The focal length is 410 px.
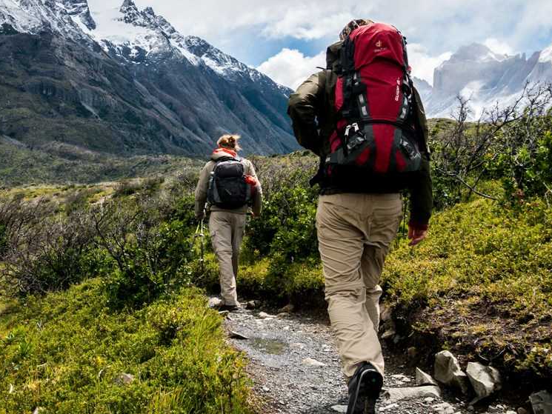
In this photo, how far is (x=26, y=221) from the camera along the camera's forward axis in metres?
11.5

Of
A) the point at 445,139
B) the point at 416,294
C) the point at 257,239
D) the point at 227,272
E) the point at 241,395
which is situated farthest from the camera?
the point at 445,139

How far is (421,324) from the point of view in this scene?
3966 millimetres

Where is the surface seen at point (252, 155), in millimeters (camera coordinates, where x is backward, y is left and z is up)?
(-20673, 1201, 2572)

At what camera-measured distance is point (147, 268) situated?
5.48m

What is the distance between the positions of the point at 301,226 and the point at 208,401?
4.85 meters

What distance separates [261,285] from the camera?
7028 millimetres

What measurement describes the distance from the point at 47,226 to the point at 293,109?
10279 mm

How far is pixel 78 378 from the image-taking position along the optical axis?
350 cm

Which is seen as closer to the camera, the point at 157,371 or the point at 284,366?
the point at 157,371

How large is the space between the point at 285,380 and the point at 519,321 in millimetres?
2036

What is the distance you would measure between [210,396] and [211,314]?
186cm

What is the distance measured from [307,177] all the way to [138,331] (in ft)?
25.3

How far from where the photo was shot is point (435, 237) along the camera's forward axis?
6379 mm

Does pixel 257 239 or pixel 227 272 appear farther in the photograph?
pixel 257 239

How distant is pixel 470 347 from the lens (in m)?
3.46

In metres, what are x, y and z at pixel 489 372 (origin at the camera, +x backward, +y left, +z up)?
(-3.17, -1.61, -1.26)

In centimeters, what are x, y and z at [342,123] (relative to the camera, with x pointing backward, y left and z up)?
(-291, -46, 58)

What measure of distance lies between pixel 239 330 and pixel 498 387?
2955 mm

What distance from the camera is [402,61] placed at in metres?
2.99

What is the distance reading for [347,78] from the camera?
2.96 m

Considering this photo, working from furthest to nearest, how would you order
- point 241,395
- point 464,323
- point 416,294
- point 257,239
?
point 257,239 > point 416,294 > point 464,323 > point 241,395

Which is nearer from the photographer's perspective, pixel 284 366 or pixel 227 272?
pixel 284 366
